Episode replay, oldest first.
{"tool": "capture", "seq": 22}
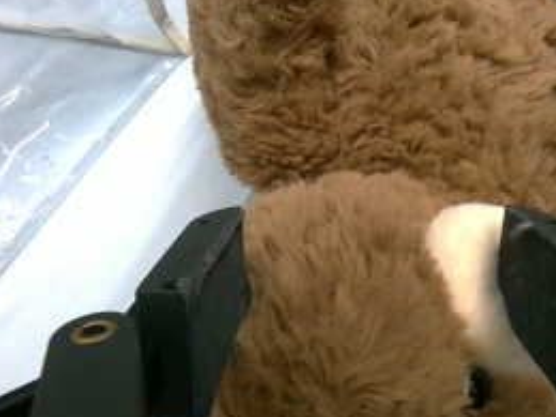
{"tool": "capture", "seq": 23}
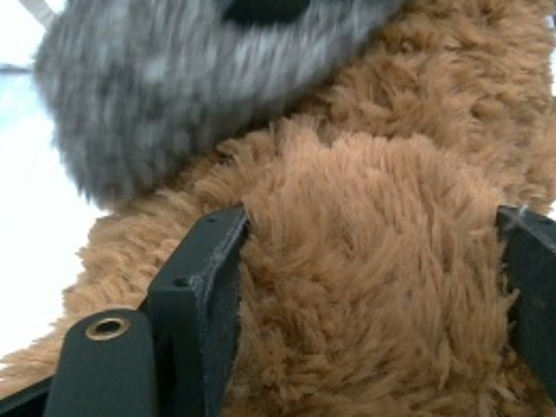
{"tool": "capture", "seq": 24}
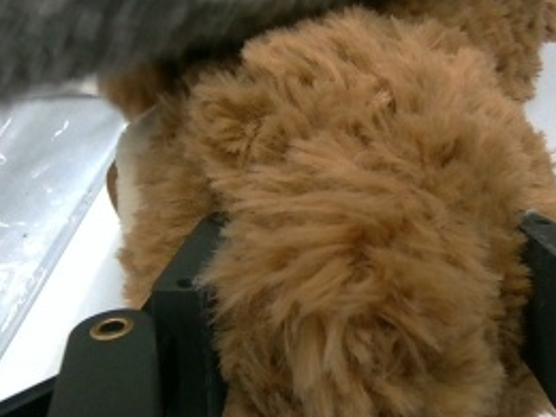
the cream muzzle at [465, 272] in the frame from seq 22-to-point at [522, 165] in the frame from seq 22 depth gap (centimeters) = 5.6
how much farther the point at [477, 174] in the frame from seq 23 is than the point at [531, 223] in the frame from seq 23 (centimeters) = 2.2
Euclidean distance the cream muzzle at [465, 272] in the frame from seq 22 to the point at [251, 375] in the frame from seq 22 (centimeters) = 4.9
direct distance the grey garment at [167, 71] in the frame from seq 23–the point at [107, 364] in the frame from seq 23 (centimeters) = 6.4
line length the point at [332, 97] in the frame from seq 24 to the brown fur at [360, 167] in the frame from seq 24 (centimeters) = 1.5
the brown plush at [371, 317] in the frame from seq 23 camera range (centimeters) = 8.6
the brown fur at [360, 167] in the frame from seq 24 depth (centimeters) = 7.7
